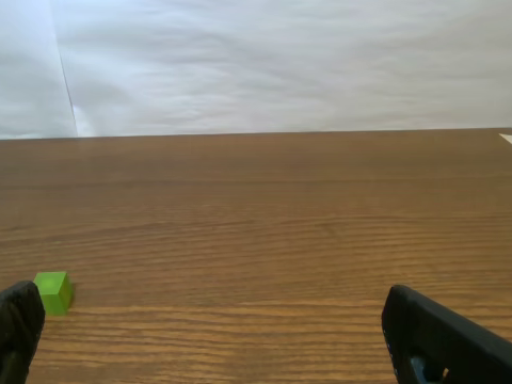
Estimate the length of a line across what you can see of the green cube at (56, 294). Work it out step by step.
True span ~ 3.9 cm
Edges: (48, 272), (63, 314)
Span in pixels = sqrt((63 - 48)**2 + (314 - 272)**2) = 45 px
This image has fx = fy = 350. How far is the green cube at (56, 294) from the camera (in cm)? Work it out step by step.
Depth = focal length * true span / span in pixels = 350 * 3.9 / 45 = 30.3 cm
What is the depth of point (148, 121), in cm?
62.7
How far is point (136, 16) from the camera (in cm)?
53.3
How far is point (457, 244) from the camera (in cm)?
37.3
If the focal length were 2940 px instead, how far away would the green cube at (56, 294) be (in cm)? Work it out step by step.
Depth = focal length * true span / span in pixels = 2940 * 3.9 / 45 = 254.8 cm
